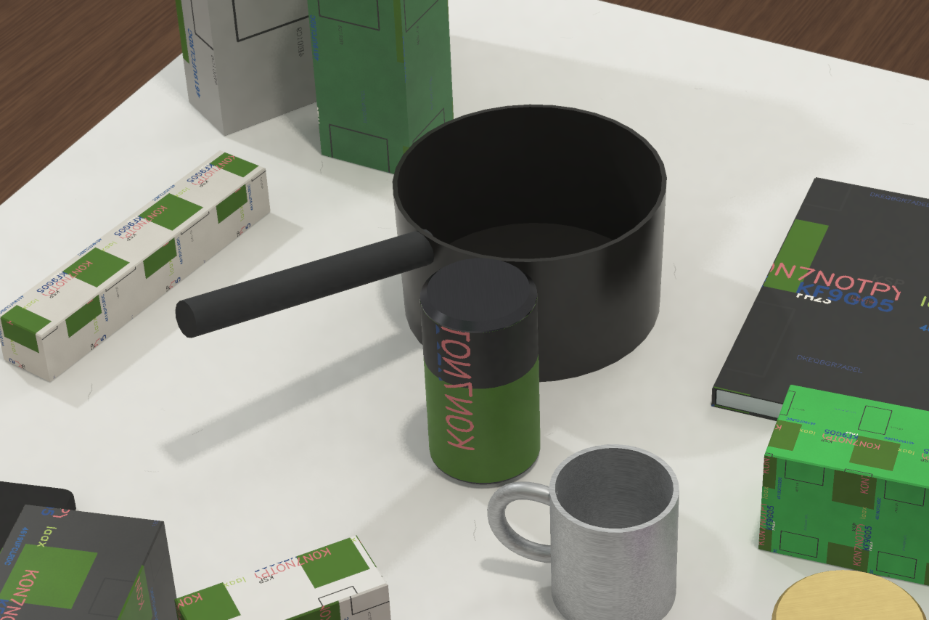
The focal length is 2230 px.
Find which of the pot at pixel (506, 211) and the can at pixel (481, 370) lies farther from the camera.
The pot.
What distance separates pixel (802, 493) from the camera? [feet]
4.0 ft.
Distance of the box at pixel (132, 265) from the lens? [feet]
4.7 ft.
